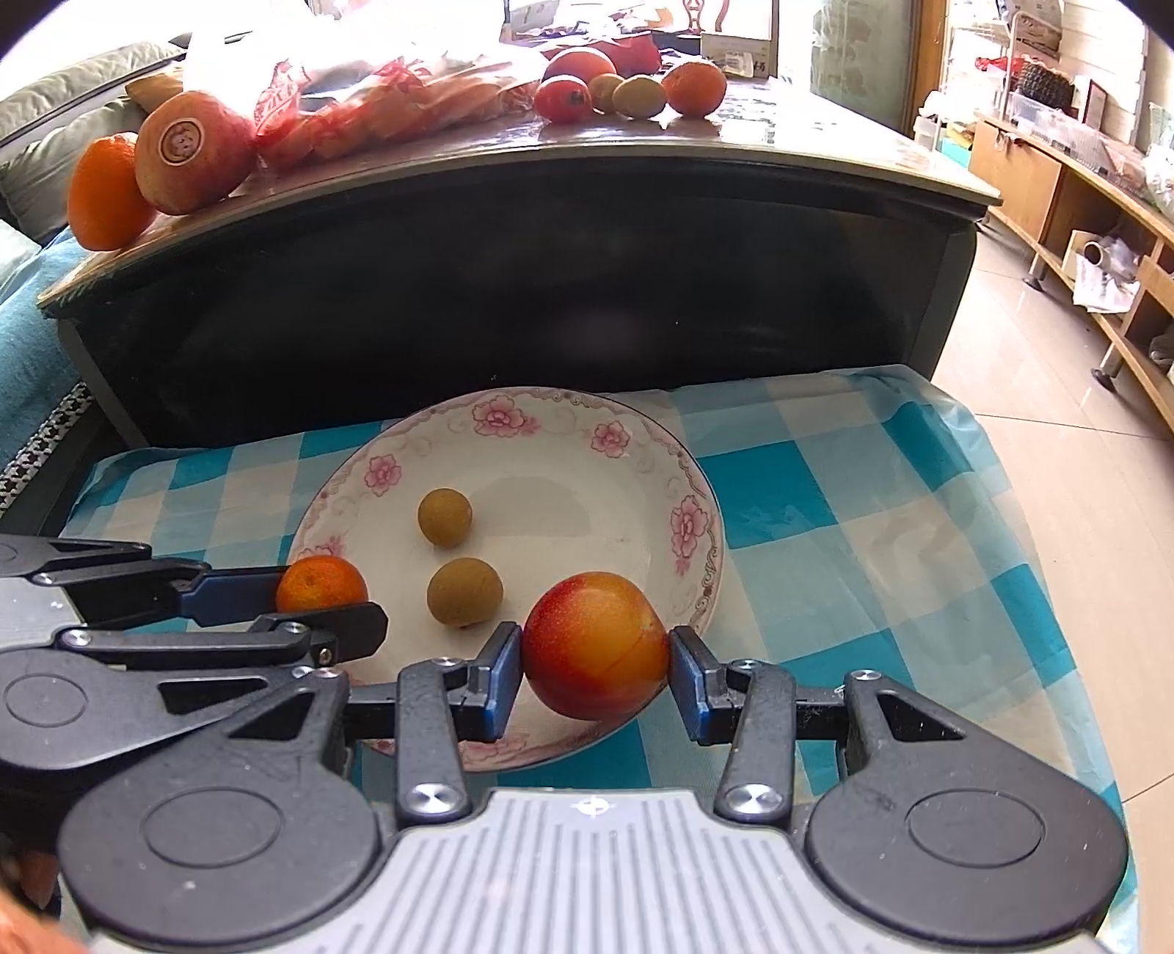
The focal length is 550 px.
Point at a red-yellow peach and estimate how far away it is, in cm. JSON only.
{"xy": [596, 646], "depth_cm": 12.6}
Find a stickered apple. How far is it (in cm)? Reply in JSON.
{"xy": [193, 162], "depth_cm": 19.9}
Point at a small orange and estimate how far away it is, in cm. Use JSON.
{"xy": [321, 584], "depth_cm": 16.4}
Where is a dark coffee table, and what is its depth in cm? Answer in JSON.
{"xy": [514, 279], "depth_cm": 25.8}
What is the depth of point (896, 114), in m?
1.748
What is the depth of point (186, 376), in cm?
29.6
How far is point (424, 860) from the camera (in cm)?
4.6
